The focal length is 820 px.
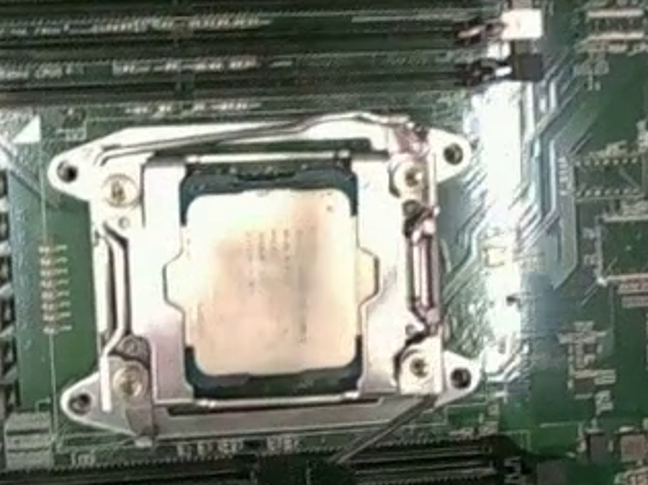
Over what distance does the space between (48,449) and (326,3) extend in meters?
0.13

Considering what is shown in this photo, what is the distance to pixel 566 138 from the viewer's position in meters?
0.21

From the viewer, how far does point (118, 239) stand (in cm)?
19.2

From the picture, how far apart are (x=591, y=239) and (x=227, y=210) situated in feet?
0.31

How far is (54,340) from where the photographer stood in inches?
7.72

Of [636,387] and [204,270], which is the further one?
[636,387]

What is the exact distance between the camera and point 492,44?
197 millimetres

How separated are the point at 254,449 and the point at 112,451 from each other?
35mm

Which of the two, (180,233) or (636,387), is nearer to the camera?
(180,233)

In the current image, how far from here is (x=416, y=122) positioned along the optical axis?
20.4 centimetres

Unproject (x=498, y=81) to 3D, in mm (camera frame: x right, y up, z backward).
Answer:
(42, 39, -197)

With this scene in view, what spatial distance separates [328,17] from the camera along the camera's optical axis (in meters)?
0.20

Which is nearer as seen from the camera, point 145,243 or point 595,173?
point 145,243

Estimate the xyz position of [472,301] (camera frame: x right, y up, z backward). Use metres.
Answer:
(0.037, -0.015, -0.212)

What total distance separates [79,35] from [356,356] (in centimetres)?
10.2

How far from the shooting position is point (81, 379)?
0.650ft

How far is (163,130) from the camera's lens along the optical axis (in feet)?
0.64
